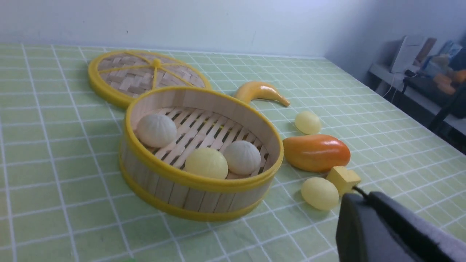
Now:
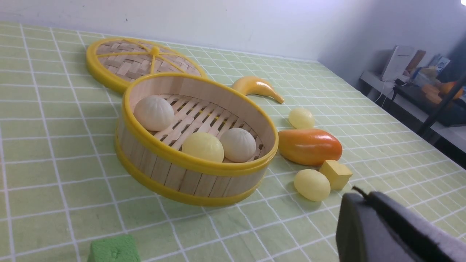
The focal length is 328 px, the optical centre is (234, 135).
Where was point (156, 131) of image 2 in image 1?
[159, 148]
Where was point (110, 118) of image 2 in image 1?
[114, 135]
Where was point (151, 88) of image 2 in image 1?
[153, 103]
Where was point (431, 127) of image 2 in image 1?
[444, 120]
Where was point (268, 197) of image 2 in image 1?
[274, 209]
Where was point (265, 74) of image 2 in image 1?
[270, 76]
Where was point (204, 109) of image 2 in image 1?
[208, 119]
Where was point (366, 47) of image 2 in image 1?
[373, 40]
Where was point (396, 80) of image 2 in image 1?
[406, 72]
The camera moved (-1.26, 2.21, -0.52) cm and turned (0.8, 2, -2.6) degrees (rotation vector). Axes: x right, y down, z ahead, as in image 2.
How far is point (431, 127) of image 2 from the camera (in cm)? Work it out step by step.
Same point in image 1: (444, 120)
Lens distortion: small
Corrected for the turn = (444, 120) rotated by (-0.8, -2, 2.6) degrees = (428, 134)
Shift in y = 134 - 127 = 7 px, too small to triangulate
Depth by eye ≈ 112.7 cm
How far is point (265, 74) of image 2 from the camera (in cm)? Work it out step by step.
Same point in image 1: (270, 76)
Lens distortion: small
Corrected for the turn = (270, 76) rotated by (-0.8, -2, 2.6) degrees = (261, 82)
Shift in y = 82 - 74 = 8 px, too small to triangulate
Depth by eye ≈ 85.2 cm
